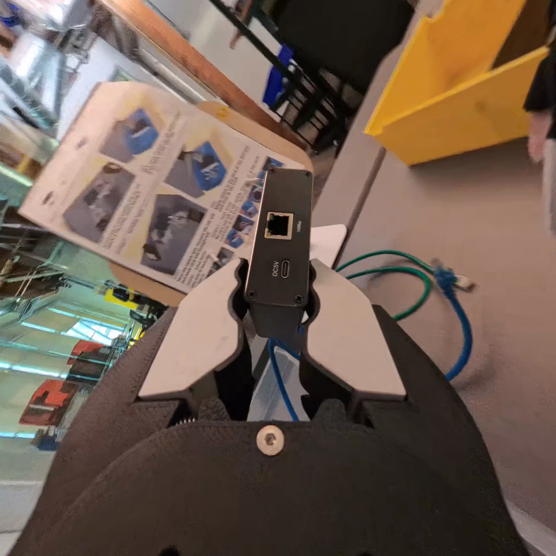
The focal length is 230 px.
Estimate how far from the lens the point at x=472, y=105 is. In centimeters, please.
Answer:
26.2 cm
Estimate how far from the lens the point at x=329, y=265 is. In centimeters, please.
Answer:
46.0 cm
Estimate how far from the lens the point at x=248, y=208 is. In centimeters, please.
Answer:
39.2 cm
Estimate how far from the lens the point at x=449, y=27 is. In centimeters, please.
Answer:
36.2 cm
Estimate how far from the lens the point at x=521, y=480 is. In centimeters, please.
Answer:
17.6 cm
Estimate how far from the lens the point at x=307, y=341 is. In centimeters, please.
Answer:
7.7 cm
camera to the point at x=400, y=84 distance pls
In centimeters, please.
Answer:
37.7 cm
